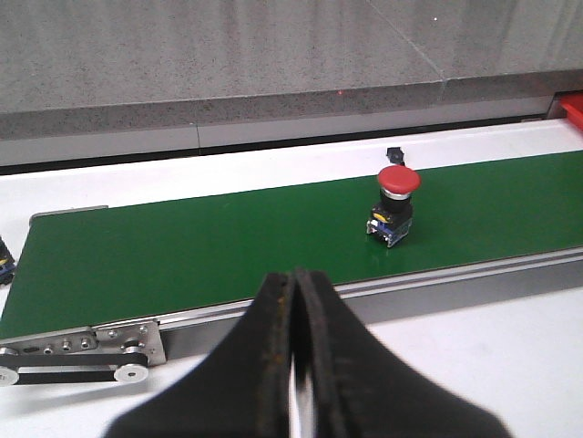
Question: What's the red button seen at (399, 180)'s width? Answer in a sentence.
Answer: The width of the red button seen at (399, 180) is 3.7cm.

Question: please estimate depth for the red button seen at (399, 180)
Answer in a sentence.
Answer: The red button seen at (399, 180) has a depth from the camera of 40.2cm.

